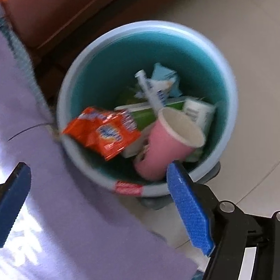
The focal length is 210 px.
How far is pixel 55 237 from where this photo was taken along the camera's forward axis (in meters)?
0.185

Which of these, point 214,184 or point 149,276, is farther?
point 214,184

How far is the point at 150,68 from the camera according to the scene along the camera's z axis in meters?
0.366

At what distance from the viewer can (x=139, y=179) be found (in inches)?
11.40

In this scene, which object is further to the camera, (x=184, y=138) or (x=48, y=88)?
(x=48, y=88)

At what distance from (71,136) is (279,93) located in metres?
0.706

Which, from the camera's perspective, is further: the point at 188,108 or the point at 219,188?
the point at 219,188

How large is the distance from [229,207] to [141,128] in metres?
0.233

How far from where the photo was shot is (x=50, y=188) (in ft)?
0.690

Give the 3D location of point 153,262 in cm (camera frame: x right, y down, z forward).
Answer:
(2.1, 13.8, 21.2)

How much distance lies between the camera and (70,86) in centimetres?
28.0

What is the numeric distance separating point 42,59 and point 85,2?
188 mm

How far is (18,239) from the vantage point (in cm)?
18.9

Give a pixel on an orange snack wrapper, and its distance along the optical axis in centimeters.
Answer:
[106, 134], 25.9 centimeters

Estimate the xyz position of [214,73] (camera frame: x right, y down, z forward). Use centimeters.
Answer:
(10.3, -8.4, 26.4)

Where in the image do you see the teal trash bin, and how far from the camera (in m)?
(223, 80), 0.243 m

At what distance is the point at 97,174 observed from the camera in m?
0.246

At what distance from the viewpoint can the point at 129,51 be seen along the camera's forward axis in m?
0.313

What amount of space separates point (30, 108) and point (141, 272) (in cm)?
26.2

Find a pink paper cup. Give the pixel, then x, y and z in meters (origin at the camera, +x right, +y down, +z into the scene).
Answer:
(167, 146), at (0.033, 0.008, 0.255)
